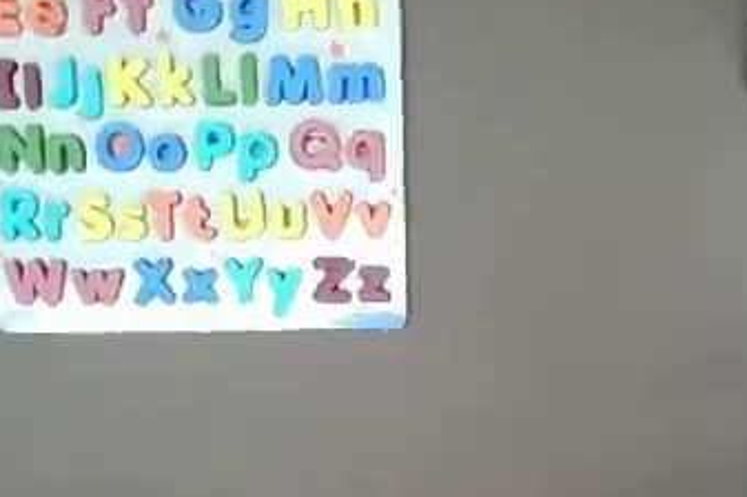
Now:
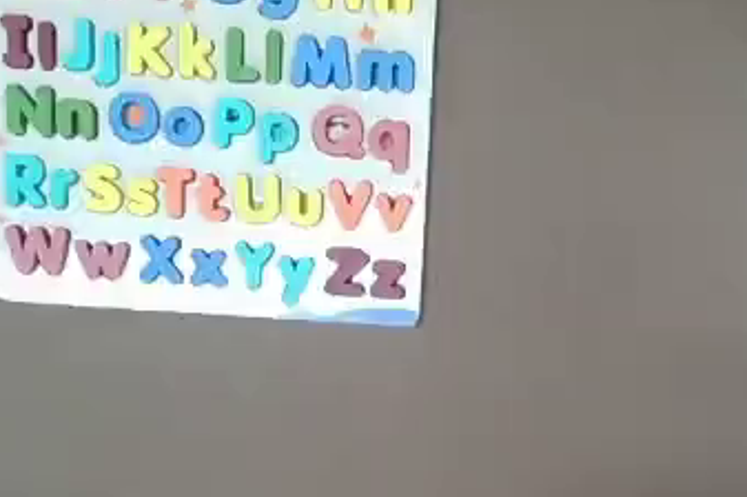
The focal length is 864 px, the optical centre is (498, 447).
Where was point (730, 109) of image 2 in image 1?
[691, 94]
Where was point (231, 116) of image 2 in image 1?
[212, 139]
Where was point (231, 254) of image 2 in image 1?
[221, 271]
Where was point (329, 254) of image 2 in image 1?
[315, 263]
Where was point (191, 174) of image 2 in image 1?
[178, 197]
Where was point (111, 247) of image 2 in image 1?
[106, 273]
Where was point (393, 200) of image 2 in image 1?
[373, 208]
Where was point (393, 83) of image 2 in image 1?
[364, 94]
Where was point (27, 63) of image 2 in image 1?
[14, 104]
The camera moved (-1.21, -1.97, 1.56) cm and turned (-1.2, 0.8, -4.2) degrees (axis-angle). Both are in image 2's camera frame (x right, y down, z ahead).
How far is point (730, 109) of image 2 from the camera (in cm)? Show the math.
In image 1: (691, 94)
Lens distortion: small
Without the rotation = (691, 94) rotated by (1.2, -0.8, 4.2) degrees = (706, 89)
Disparity in x = 706 - 730 = -24 px
Pixels from centre = 706 - 498 = 208 px
Depth = (focal length * move right - pixels from centre * move ahead) / disparity = (864 * (-1.21) - 208 * 1.56) / (-24) = (-1045.44 - 324.48) / (-24) = -1369.92 / (-24) = 57.1 cm
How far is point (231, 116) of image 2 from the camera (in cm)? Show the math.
In image 1: (212, 139)
Lens distortion: small
Without the rotation = (212, 139) rotated by (1.2, -0.8, 4.2) degrees = (221, 96)
Disparity in y = 96 - 116 = -20 px
Pixels from centre = 96 - 447 = -351 px
Depth = (focal length * move down - pixels from centre * move ahead) / disparity = (864 * (-1.97) - (-351) * 1.56) / (-20) = (-1702.08 - (-547.56)) / (-20) = -1154.52 / (-20) = 57.7 cm
